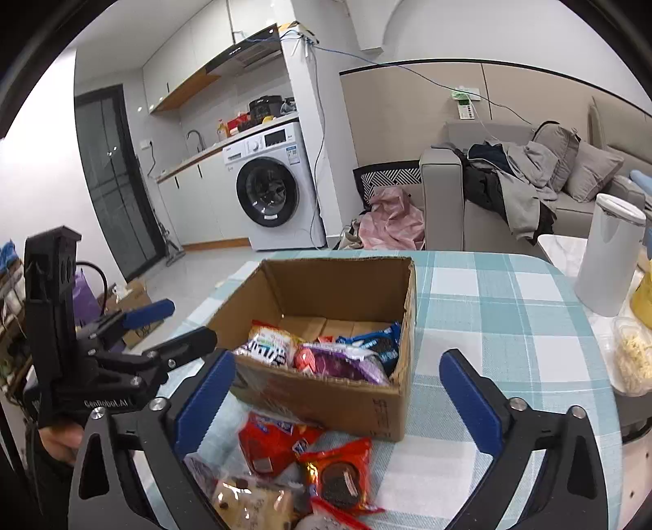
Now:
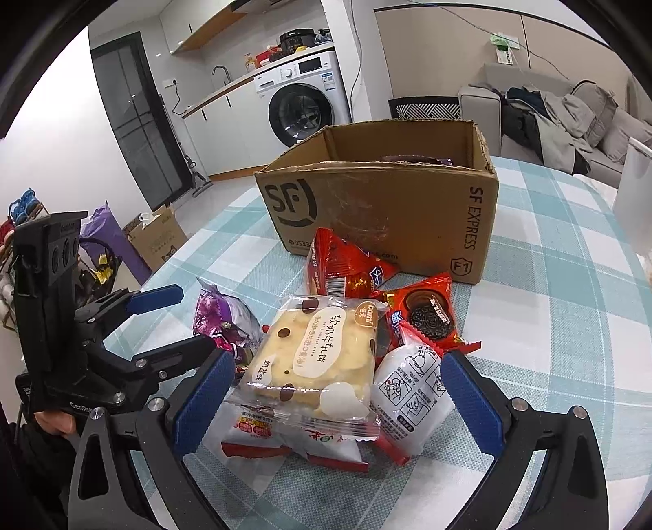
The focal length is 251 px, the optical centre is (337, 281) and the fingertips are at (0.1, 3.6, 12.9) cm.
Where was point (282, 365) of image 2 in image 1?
out of view
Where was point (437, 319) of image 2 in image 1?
[347, 492]
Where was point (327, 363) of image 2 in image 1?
out of view
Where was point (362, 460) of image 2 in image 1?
out of view
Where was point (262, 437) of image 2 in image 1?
out of view
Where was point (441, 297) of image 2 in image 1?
[355, 469]
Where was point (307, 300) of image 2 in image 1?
[239, 480]
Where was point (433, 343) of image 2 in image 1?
[339, 513]
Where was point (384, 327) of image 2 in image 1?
[303, 495]
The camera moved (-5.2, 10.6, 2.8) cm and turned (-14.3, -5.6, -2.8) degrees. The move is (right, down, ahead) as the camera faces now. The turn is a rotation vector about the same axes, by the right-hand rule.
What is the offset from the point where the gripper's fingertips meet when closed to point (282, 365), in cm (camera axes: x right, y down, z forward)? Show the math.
Match in image 1: out of view, so can't triangulate
Estimated depth ≈ 12.1 cm
Right of the camera ≈ -2.8 cm
Down from the camera ≈ 4.3 cm
From the fingertips = (right, down, depth) - fingertips = (-2.8, 4.3, 12.1) - (0.1, 3.6, 12.9) = (-2.9, 0.7, -0.8) cm
If I closed now, would that point be between the fingertips? maybe
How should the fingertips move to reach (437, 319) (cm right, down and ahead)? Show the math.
Match in image 1: (347, 492)
Lens distortion: too large to triangulate
Estimated depth ≈ 16.3 cm
Right of the camera ≈ 7.0 cm
Down from the camera ≈ 2.6 cm
From the fingertips = (right, down, depth) - fingertips = (7.0, 2.6, 16.3) - (0.1, 3.6, 12.9) = (6.9, -1.0, 3.4) cm
If I closed now, would that point be between the fingertips? no
